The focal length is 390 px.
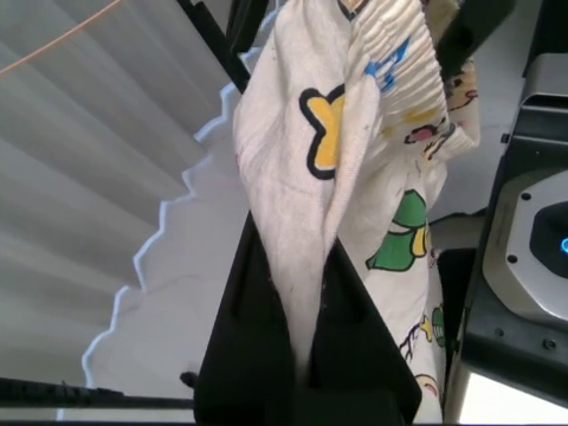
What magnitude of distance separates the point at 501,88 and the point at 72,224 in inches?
55.26

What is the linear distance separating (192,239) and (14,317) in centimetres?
60.7

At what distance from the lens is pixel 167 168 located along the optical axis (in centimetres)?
143.9

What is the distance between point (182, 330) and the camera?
125.9 centimetres

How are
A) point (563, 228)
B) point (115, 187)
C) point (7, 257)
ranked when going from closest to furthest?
point (563, 228), point (7, 257), point (115, 187)

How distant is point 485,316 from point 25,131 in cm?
117.8

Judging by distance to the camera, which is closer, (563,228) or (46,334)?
(563,228)

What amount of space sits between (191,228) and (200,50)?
0.69 m

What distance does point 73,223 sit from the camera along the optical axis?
3.954ft

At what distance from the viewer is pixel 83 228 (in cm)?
123.6

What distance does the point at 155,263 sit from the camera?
1.42 meters

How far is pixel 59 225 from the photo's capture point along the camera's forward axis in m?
1.17

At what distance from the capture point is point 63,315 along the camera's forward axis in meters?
1.21

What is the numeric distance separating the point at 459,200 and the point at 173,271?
3.136 feet

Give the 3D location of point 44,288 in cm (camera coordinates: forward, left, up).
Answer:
(114.9, 75.3, -23.7)

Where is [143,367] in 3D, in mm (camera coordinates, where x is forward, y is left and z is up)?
(1249, 467, -516)

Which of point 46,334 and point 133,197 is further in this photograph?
point 133,197

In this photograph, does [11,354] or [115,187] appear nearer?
[11,354]

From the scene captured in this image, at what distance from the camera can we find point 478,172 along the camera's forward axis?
1139mm

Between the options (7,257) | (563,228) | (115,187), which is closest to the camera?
(563,228)

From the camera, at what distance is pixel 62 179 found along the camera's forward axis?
114.8 cm

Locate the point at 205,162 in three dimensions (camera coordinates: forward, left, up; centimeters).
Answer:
(154.3, 31.8, 20.2)

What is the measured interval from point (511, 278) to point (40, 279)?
123.7cm
